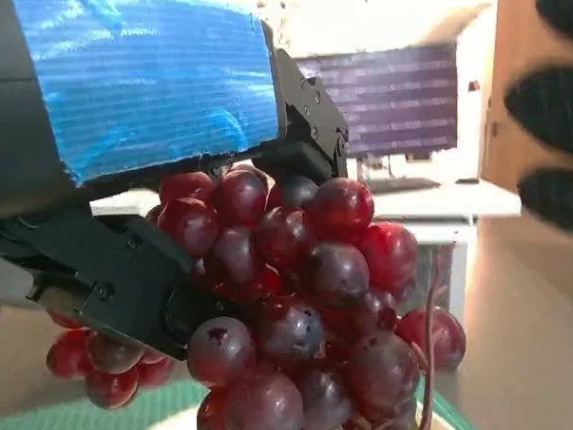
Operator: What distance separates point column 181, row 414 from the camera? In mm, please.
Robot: 341 mm
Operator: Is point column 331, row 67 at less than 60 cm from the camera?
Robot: no
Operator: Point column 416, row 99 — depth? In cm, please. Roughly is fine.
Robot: 124 cm
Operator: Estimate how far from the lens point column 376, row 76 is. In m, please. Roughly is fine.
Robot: 1.23 m
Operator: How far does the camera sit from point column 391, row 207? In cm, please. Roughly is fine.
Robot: 116 cm
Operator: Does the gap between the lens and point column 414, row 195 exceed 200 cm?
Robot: no
